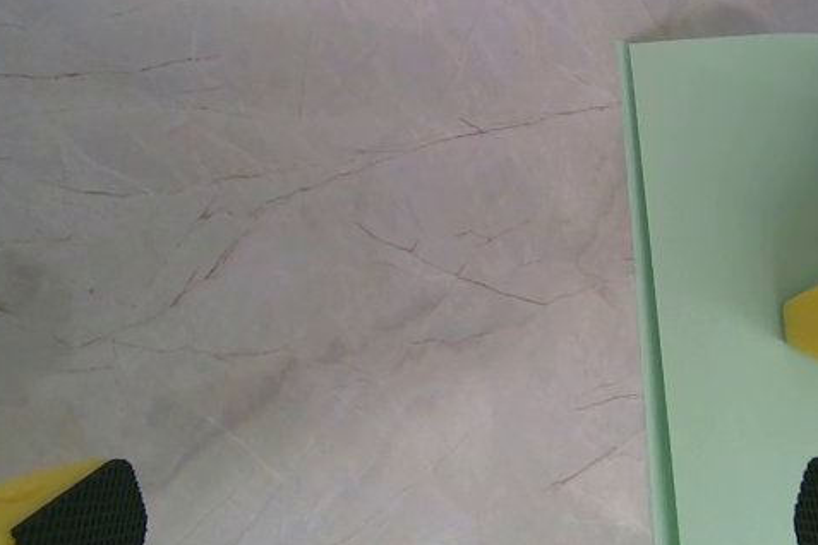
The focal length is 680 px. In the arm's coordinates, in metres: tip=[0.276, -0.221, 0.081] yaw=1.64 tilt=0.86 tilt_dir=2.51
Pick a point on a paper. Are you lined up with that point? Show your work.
Paper: at (746, 288)
Where the gripper would land if it went straight down: (286, 445)
Gap right in the image: about 0.165 m
Gap up in the image: about 0.040 m
Image right, in the arm's axes = (cos(yaw), sin(yaw)) = (cos(1.64), sin(1.64)) = (-0.069, 0.998)
Image up, in the arm's axes = (-sin(yaw), cos(yaw)) = (-0.998, -0.069)
Move = gap right * image right + gap up * image up = 0.165 * (-0.069, 0.998) + 0.040 * (-0.998, -0.069) = (-0.051, 0.162) m
Target = tip + move = (0.276, -0.221) + (-0.051, 0.162) = (0.225, -0.059) m
Length of the move = sqrt((-0.051)^2 + 0.162^2) = 0.170 m
Lined up (within 0.02 m)? 0.170 >= 0.02, so no
